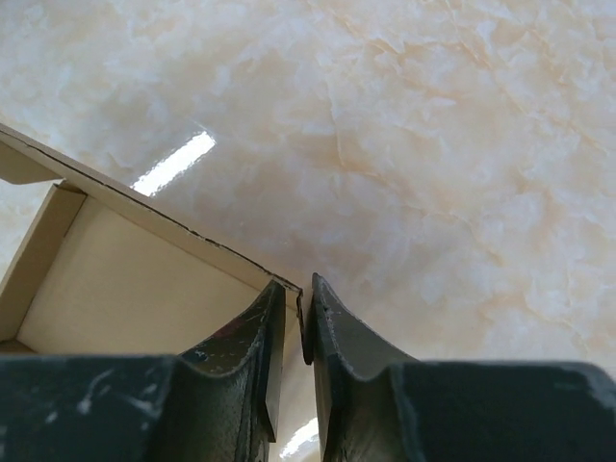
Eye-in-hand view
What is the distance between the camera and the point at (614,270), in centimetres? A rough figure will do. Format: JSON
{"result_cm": 26}
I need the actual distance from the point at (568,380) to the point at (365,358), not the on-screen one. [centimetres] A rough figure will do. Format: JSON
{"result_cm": 5}
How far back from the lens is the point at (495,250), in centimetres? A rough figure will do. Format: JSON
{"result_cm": 27}
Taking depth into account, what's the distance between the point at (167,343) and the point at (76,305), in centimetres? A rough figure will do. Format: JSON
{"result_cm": 8}
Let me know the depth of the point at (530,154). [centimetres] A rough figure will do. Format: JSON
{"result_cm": 27}
